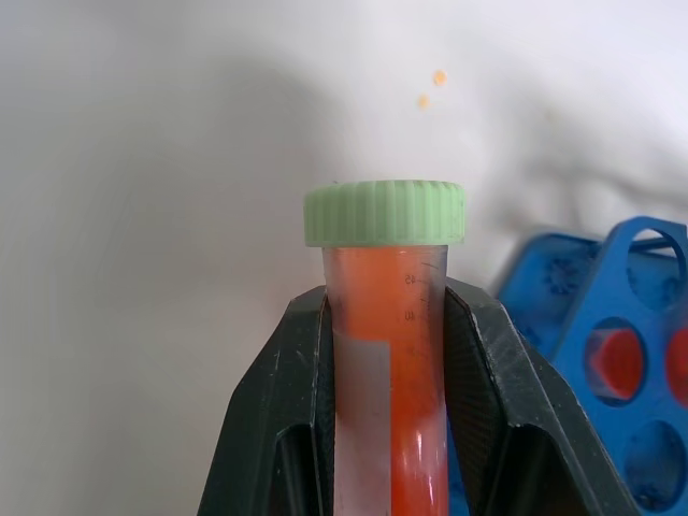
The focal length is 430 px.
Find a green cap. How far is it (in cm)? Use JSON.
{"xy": [369, 214], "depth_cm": 7.7}
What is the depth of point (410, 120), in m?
0.174
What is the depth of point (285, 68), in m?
0.156
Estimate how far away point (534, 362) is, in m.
0.066
